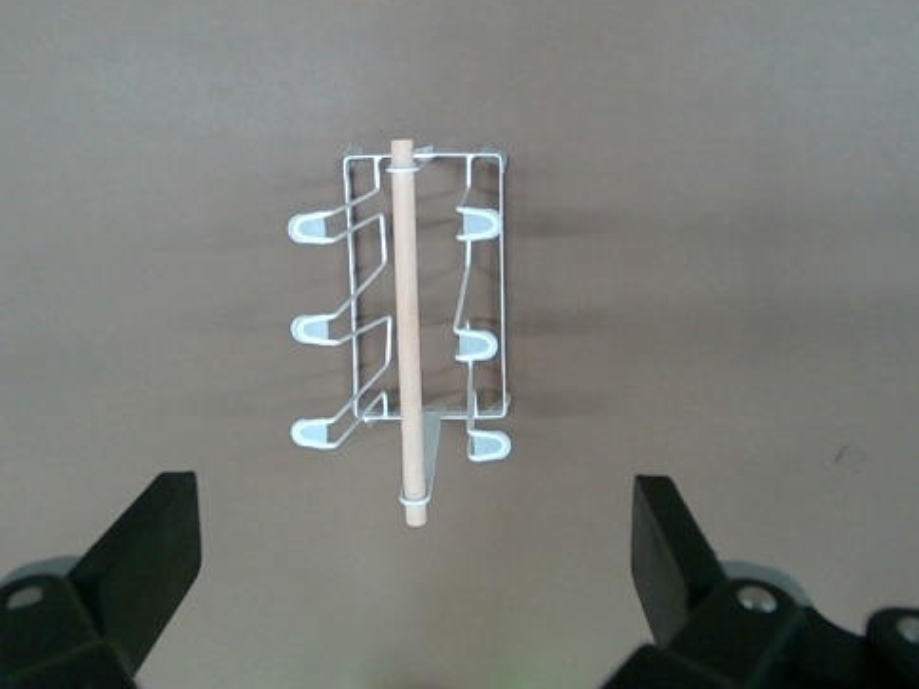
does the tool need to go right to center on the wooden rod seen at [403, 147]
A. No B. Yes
A
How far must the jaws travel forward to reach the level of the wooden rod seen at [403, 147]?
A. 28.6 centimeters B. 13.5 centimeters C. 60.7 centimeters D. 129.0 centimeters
A
